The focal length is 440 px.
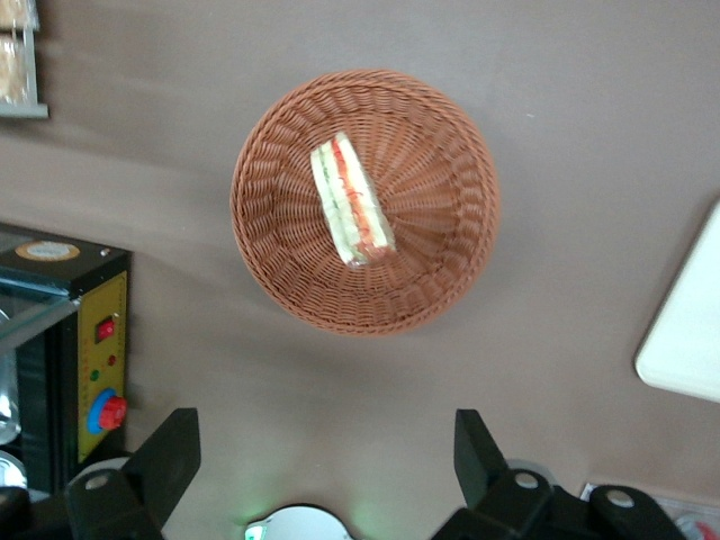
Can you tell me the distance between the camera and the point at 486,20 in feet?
1.504

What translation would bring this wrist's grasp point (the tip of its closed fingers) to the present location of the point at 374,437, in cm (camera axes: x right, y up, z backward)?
(2.8, -18.4, -47.4)

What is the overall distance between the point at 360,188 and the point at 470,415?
1.073 feet

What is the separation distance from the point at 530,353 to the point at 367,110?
0.375m

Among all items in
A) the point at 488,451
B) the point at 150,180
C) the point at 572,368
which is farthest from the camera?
the point at 572,368

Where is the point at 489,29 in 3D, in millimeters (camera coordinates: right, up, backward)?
(135, 262, -461)

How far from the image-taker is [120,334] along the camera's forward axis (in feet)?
1.881

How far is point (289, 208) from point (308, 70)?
15.6cm

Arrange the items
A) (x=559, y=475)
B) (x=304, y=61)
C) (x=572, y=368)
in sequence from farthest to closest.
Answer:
(x=559, y=475) → (x=572, y=368) → (x=304, y=61)

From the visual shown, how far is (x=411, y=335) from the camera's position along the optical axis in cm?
58.2

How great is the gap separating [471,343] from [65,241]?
53.1 centimetres

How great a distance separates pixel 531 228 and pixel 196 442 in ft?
1.556

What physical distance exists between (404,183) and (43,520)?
0.448 m

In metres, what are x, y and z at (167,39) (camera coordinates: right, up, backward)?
(-0.217, 0.261, -0.479)

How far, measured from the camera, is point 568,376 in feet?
1.936

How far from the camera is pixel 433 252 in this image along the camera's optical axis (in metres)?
0.528

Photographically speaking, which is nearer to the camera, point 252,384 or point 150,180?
point 150,180

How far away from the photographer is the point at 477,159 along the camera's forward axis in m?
0.448

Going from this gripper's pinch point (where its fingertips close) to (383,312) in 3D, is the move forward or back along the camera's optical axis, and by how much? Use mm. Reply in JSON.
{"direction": "forward", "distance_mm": 371}

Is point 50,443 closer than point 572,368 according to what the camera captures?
Yes

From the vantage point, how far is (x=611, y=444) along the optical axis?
2.042 feet

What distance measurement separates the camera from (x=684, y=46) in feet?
1.502

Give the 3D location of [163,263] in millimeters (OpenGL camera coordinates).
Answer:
(-259, 16, -565)

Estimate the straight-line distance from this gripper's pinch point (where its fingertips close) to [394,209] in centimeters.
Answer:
37.4

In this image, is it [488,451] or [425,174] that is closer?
[488,451]

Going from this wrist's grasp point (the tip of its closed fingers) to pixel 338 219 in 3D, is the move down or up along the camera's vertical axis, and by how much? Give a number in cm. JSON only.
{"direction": "up", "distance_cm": 10.7}

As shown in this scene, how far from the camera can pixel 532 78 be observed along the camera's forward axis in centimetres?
47.4
